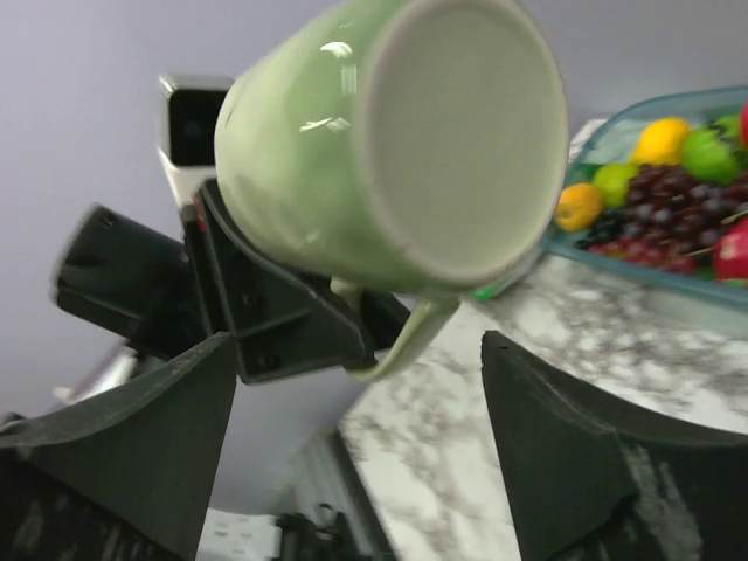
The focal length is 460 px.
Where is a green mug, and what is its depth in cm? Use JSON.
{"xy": [393, 145], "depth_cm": 9.7}
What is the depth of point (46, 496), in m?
0.063
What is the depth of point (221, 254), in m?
0.214
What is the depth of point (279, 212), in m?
0.128
